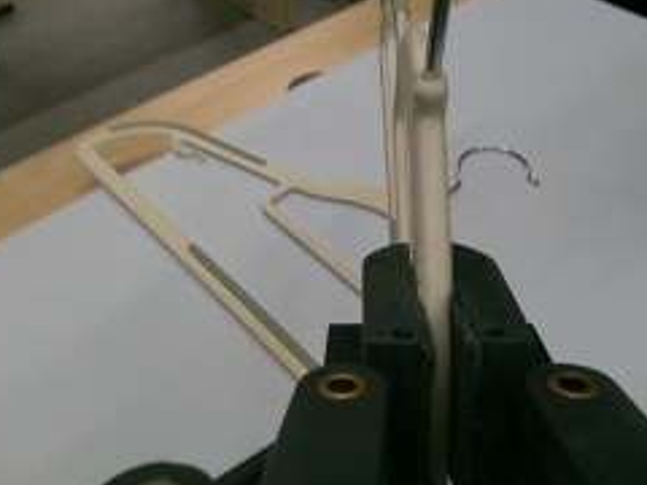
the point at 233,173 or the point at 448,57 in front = the point at 233,173
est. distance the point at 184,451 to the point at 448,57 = 35.5cm
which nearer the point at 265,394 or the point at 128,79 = the point at 265,394
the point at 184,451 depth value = 26.5cm
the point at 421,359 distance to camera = 7.5cm
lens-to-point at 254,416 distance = 27.4cm
